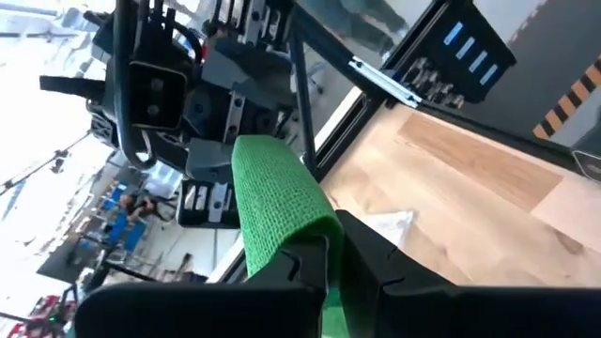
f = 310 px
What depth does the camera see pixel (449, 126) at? 44 cm.
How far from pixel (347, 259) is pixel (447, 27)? 64 cm.
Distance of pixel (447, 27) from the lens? 58 cm.
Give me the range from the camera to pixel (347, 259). 8 cm.
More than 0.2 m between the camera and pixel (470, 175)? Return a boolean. True
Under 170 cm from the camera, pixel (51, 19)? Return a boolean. False
